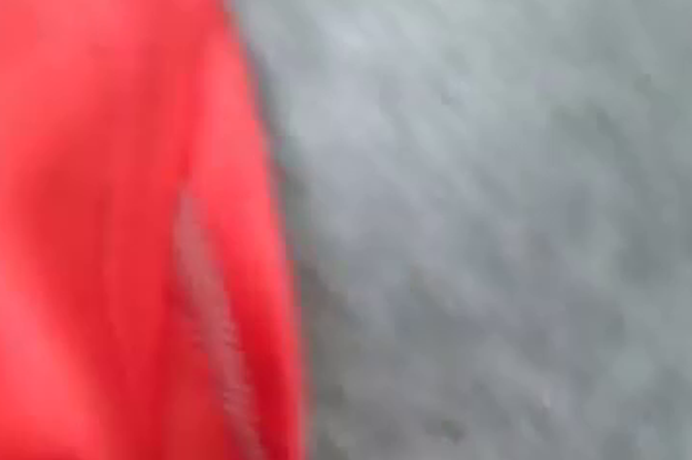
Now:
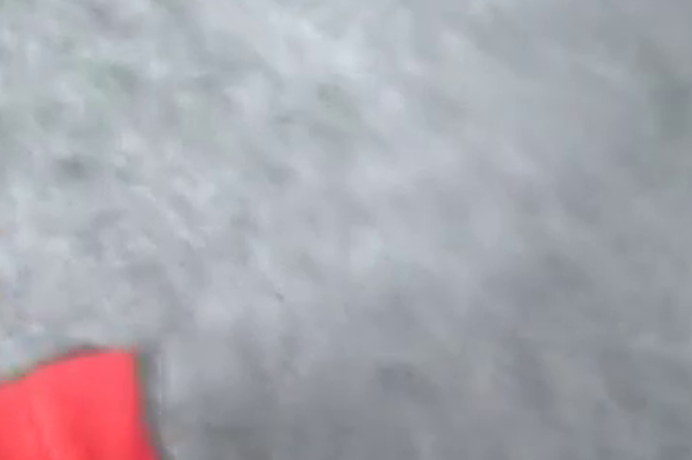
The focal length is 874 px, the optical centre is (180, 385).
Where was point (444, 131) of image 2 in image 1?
out of view
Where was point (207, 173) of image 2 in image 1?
out of view
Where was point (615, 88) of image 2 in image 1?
out of view
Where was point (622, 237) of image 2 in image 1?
out of view
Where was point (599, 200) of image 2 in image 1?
out of view
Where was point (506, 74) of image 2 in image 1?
out of view
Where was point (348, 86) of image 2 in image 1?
out of view
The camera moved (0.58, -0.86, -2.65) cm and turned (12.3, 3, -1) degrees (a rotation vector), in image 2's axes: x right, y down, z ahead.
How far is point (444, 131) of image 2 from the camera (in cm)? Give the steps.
In image 1: out of view, so can't triangulate
Depth by eye: about 13.9 cm
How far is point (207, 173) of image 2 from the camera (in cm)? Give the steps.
In image 1: out of view, so can't triangulate
Depth by eye: about 13.8 cm
